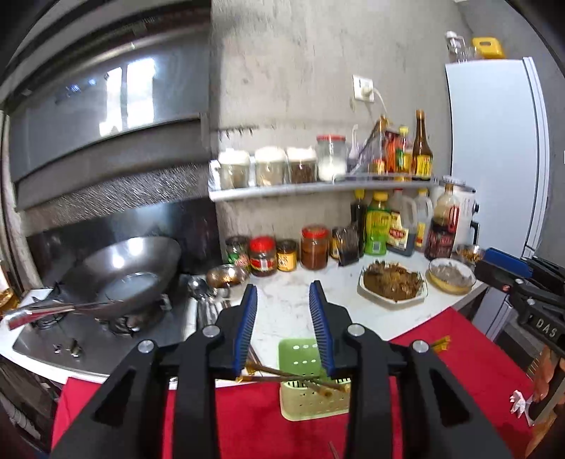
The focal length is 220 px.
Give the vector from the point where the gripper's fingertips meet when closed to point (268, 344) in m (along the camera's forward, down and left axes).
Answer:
(0.302, 0.195, 0.030)

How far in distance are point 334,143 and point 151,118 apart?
1.687ft

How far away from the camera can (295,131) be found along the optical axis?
2.021 feet

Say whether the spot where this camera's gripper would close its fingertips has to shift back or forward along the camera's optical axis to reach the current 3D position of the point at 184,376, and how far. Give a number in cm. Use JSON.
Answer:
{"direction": "back", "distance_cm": 7.8}

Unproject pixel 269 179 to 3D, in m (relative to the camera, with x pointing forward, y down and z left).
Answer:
(0.554, -0.152, 0.033)

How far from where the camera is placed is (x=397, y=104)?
2.127 ft

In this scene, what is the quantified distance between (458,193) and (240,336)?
897 mm

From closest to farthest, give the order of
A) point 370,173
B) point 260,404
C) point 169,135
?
point 260,404 < point 169,135 < point 370,173

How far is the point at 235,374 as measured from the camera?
0.203 feet

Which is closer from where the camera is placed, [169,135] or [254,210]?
[169,135]

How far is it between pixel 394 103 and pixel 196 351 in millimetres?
934

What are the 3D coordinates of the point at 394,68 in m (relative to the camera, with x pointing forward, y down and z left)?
(0.587, -0.682, -0.455)

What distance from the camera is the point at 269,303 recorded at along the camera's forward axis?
1.862 ft

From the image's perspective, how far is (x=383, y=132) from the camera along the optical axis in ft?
1.97

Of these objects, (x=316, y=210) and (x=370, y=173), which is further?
(x=316, y=210)

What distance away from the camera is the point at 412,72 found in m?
0.60

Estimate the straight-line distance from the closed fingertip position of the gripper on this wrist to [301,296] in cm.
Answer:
48.1

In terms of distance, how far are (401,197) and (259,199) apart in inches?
20.70

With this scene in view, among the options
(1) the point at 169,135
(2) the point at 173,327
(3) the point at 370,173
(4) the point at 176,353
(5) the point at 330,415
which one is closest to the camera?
(4) the point at 176,353

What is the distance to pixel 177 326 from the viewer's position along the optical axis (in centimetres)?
45.8

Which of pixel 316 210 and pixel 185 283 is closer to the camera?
pixel 185 283

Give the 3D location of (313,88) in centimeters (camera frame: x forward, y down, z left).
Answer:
(57.2, -47.9, -10.1)

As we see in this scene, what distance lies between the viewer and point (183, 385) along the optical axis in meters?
0.05

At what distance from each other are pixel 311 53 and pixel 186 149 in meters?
0.51

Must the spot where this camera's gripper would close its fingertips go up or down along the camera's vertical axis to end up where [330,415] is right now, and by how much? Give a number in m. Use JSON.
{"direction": "down", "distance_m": 0.254}

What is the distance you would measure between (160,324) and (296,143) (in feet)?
2.11

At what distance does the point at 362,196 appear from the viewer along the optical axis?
0.71m
